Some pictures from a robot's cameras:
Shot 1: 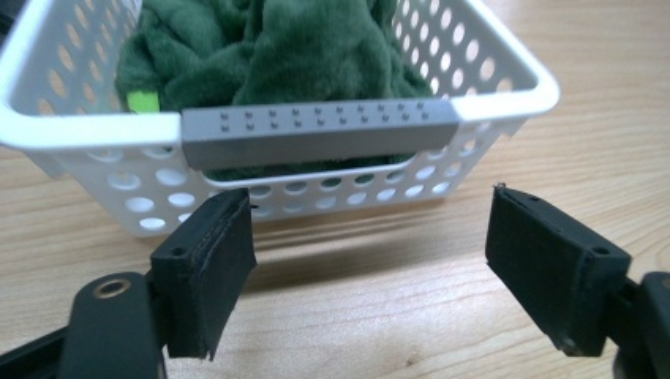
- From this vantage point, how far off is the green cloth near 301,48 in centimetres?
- 11 cm
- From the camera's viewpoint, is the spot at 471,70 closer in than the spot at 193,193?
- No
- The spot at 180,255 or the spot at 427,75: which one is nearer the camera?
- The spot at 180,255
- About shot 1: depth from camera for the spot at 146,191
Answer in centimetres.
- 12 cm
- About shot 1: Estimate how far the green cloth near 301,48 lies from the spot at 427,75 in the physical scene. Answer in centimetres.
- 10 cm
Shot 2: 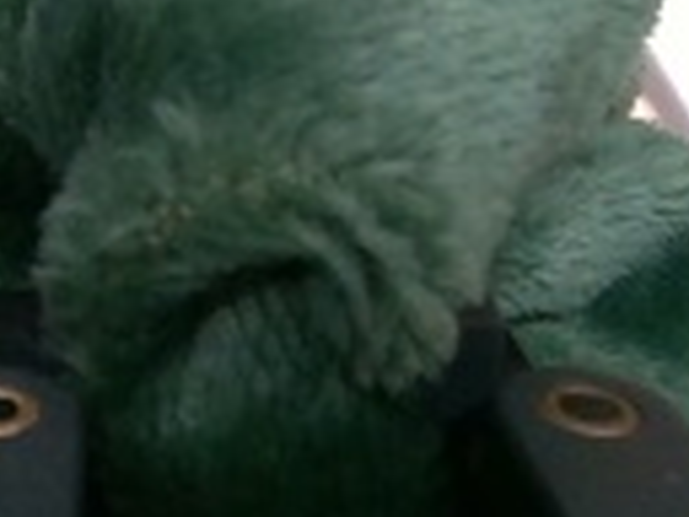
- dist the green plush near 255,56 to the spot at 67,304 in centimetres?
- 2 cm
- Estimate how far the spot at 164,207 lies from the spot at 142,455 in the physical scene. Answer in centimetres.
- 2 cm
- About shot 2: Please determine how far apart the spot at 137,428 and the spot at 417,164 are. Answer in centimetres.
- 3 cm
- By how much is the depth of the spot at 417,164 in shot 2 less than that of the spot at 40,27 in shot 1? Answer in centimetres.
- 3 cm
